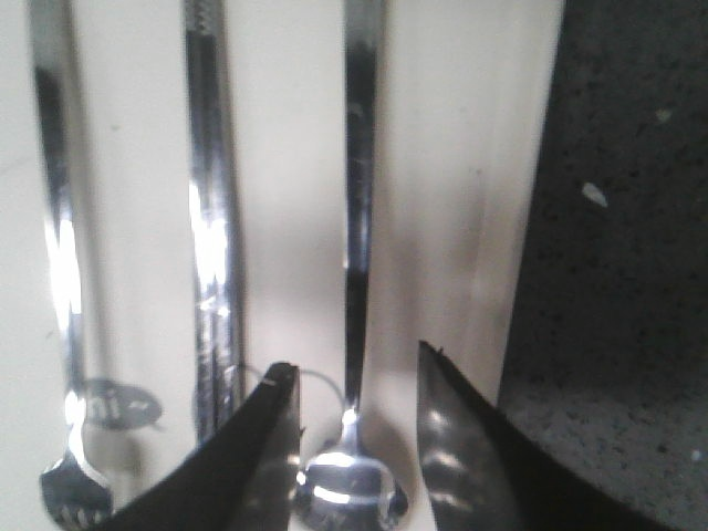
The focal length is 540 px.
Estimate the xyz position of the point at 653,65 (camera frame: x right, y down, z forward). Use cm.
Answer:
(6.7, -4.1, 12.2)

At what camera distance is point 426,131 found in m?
0.132

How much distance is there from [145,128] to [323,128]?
47 mm

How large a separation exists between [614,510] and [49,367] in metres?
0.163

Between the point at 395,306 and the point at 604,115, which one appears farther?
the point at 395,306

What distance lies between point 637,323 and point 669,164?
40 mm

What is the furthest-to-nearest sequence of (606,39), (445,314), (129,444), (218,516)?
1. (129,444)
2. (445,314)
3. (606,39)
4. (218,516)

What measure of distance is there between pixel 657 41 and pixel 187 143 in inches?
4.46

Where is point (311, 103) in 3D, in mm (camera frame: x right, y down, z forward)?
(-10, -37, 134)

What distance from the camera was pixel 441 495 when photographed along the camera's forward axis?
9.6 centimetres

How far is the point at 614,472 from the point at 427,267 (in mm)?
79

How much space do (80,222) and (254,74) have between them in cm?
6.6

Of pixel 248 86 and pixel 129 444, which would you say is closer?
pixel 248 86

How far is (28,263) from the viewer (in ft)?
0.525

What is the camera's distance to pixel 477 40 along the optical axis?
0.124 metres

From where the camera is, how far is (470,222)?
13.7 cm

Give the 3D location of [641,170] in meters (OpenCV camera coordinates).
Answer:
(0.068, -0.019, 0.129)

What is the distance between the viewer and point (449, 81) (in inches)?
5.02

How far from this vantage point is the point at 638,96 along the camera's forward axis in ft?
0.407

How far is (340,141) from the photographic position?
0.136m

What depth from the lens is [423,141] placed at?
0.436 ft

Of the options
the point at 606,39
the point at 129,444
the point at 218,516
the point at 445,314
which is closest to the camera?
the point at 218,516

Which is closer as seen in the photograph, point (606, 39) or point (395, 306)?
point (606, 39)
